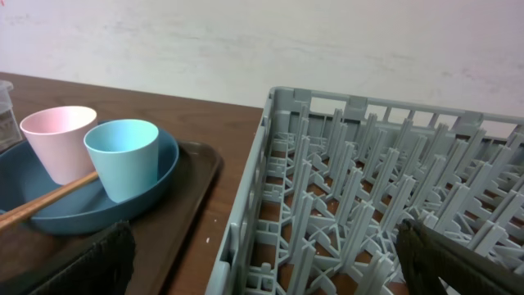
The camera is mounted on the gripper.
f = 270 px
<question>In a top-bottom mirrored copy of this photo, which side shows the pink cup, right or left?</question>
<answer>left</answer>
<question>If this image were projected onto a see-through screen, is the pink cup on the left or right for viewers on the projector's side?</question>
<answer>left</answer>
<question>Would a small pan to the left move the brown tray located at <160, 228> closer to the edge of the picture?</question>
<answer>no</answer>
